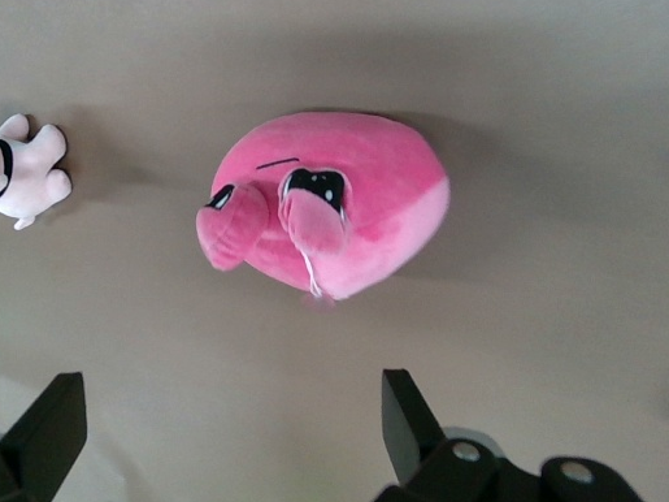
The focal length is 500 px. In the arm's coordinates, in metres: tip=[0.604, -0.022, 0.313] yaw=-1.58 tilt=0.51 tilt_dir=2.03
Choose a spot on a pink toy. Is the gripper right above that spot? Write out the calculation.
Pink toy: at (329, 199)
Spot straight below the gripper: (378, 199)
Error right in the picture ≈ -0.020 m
Error up in the picture ≈ 0.010 m
Picture right, in the arm's axes = (cos(yaw), sin(yaw)) = (cos(-1.58), sin(-1.58)) = (-0.009, -1.000)
Picture up, in the arm's axes = (-sin(yaw), cos(yaw)) = (1.000, -0.009)
Move = error right · picture right + error up · picture up = -0.020 · (-0.009, -1.000) + 0.010 · (1.000, -0.009) = (0.010, 0.020) m
Goal = tip + move = (0.604, -0.022) + (0.010, 0.020) = (0.614, -0.002) m
Length of the move = √(0.010² + 0.020²) = 0.022 m
Lined up (within 0.02 m)? 0.022 ≥ 0.02, so no
